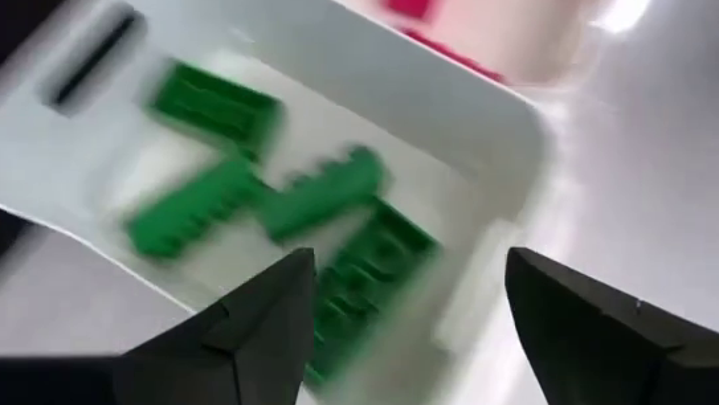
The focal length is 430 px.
**Question:** What's the range from the camera to pixel (482, 293)?
**Answer:** Estimated at 23.0 cm.

**Question:** Estimate the distance that separates pixel (217, 270) and pixel (227, 4).
**Answer:** Best guess: 13.4 cm.

**Question:** whats closer to the camera pixel (400, 36) or pixel (227, 4)
**Answer:** Should be pixel (400, 36).

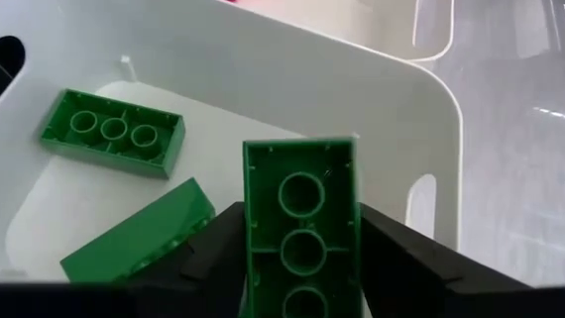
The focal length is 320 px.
**Question:** What's the range from the camera to pixel (453, 232)?
**Answer:** Estimated at 12.5 cm.

**Question:** Estimate the distance that separates pixel (351, 215) and pixel (410, 226).
**Answer:** Best guess: 13.3 cm.

**Question:** whats closer to the camera pixel (326, 112) or pixel (331, 302)
**Answer:** Should be pixel (331, 302).

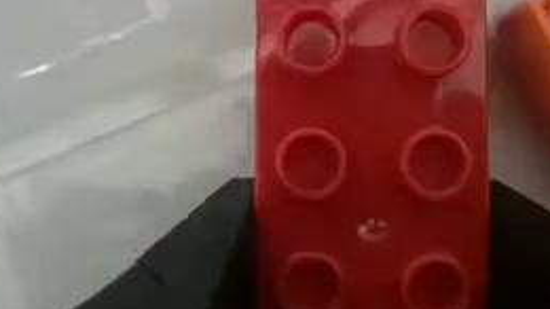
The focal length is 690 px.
**Question:** What's the range from the camera to pixel (37, 223)?
**Answer:** Estimated at 11.9 cm.

**Question:** Estimate the distance that separates pixel (350, 172) and pixel (409, 51).
**Answer:** Best guess: 1.7 cm.

**Question:** whats closer to the camera pixel (92, 151) or pixel (409, 51)
**Answer:** Should be pixel (409, 51).

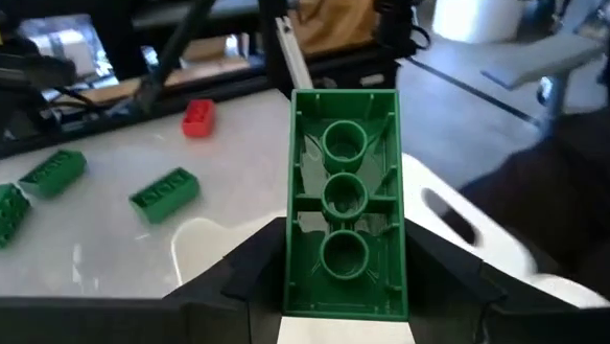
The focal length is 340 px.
**Question:** What's the range from the camera to pixel (493, 200)?
**Answer:** Estimated at 62.5 cm.

**Question:** Estimate the distance that separates pixel (130, 13) and pixel (249, 81).
**Answer:** Best guess: 37.4 cm.

**Question:** whats closer to the camera pixel (125, 9) or pixel (467, 227)
**Answer:** Should be pixel (467, 227).

